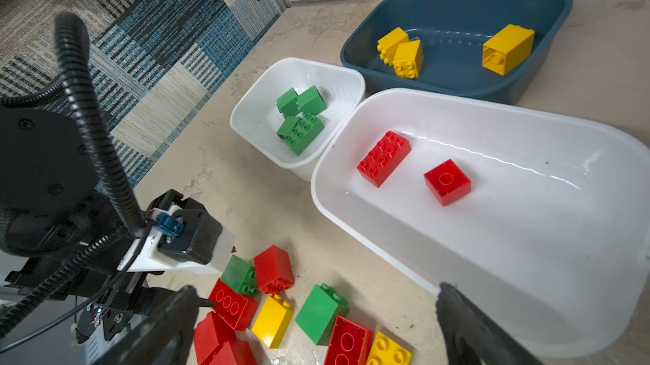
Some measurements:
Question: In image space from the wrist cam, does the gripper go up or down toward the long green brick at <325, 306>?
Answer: Down

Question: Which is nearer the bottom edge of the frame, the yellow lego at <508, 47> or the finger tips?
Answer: The finger tips

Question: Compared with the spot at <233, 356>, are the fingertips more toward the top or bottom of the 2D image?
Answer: Top

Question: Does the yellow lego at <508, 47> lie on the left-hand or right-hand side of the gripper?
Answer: Right

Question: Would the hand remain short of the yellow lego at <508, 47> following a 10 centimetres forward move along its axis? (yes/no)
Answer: Yes

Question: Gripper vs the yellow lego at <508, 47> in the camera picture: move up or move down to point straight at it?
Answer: Up

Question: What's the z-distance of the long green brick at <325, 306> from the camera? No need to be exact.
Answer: About 24 centimetres

